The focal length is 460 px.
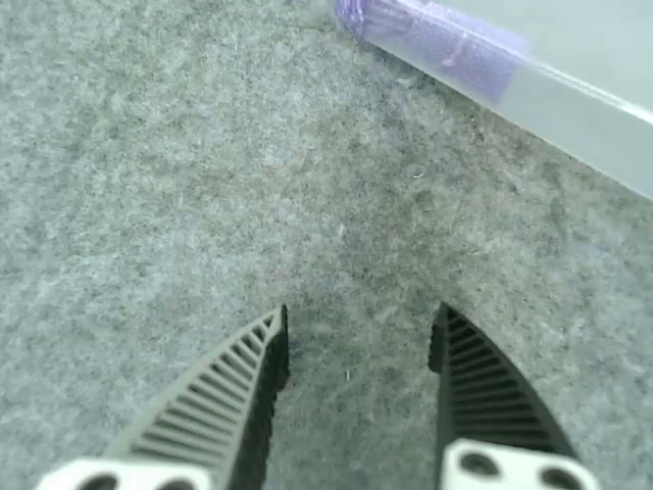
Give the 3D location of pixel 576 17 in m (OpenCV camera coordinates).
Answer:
(0.118, -0.107, 0.217)

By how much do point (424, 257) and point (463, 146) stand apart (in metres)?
0.05

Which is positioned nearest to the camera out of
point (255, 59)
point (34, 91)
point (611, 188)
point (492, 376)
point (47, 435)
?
point (492, 376)

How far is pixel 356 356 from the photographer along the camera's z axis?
0.511 feet

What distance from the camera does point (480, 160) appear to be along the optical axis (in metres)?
0.19

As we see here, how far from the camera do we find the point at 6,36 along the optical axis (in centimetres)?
15.3

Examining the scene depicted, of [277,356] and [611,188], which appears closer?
[277,356]

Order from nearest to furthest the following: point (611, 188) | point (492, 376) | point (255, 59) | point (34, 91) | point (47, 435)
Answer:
point (492, 376) → point (47, 435) → point (34, 91) → point (255, 59) → point (611, 188)

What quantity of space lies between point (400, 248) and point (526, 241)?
0.05 m

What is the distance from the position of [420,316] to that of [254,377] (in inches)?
3.15

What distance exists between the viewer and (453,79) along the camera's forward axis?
0.18 m

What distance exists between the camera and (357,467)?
148mm

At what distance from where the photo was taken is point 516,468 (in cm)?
7.2

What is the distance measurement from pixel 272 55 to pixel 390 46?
0.05 m

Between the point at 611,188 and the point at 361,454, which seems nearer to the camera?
the point at 361,454

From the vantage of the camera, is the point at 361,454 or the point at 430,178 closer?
the point at 361,454

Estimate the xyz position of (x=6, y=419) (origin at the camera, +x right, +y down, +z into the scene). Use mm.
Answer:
(-89, 48, 129)

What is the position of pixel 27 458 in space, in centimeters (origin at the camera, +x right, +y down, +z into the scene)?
(-8.3, 5.9, 12.7)

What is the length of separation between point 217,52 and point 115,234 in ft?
0.25

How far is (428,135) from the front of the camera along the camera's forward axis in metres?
0.18

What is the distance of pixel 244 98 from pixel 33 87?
69mm

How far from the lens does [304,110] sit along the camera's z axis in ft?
0.57

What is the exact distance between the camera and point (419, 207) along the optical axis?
0.17 meters
